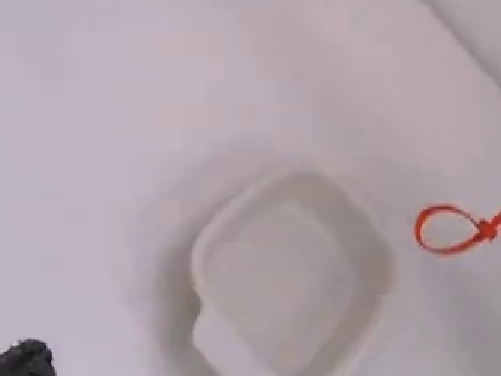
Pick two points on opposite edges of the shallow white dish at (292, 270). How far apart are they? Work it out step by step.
Actual size: about 14.7 cm
Edges: (215, 217), (357, 359)
Apparent size = sqrt((357 - 215)^2 + (359 - 217)^2) = 201 px
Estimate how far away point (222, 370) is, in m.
0.35
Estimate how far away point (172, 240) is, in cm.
42.9
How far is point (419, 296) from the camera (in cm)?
56.8
